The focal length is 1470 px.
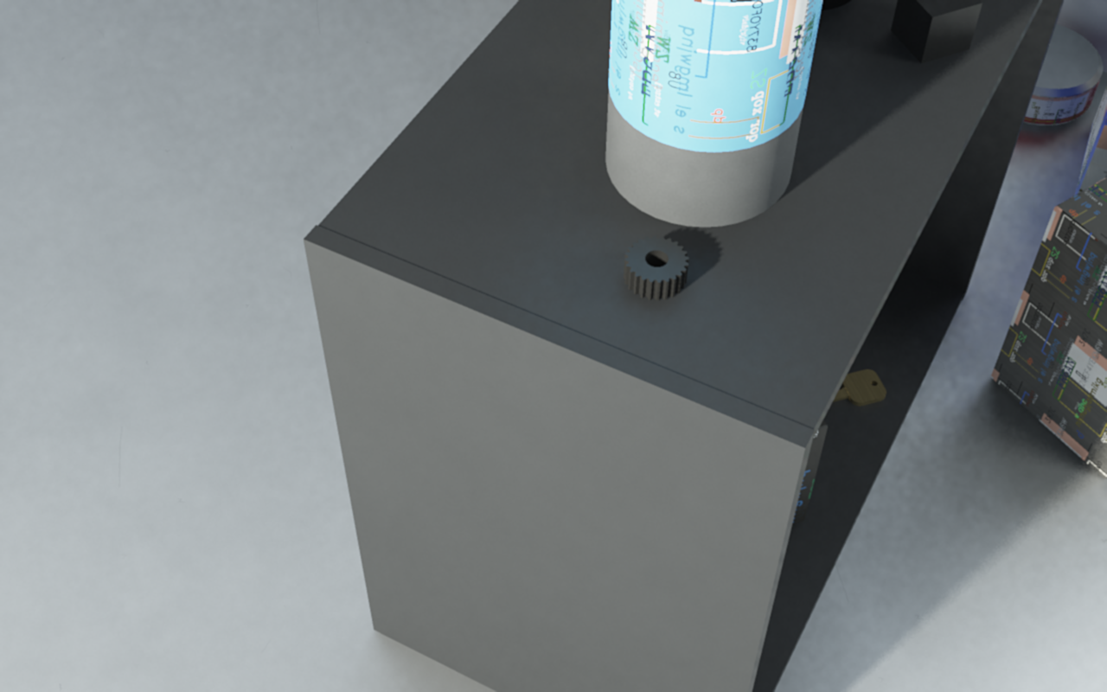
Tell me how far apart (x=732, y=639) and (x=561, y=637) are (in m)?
0.11

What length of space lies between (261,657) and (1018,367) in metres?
0.48

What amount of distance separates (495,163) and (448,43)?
559 millimetres

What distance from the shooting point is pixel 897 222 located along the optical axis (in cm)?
58.0

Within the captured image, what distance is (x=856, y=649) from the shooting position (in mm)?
805

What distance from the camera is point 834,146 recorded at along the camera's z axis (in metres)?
0.61

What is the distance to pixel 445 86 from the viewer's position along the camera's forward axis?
0.63 metres

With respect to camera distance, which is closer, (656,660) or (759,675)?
(656,660)

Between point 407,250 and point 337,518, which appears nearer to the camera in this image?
point 407,250

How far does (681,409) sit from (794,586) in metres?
0.32

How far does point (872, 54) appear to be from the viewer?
2.118 feet

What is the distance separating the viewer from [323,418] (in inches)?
35.55

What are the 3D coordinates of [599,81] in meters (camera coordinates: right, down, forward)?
(0.020, -0.114, 0.633)

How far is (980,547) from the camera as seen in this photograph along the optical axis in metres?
0.85

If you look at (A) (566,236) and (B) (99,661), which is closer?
(A) (566,236)

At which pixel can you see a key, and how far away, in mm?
[861, 388], 905 mm

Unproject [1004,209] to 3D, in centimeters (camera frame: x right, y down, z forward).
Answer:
(31.3, -9.5, 102.2)

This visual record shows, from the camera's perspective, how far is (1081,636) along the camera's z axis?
2.660 feet
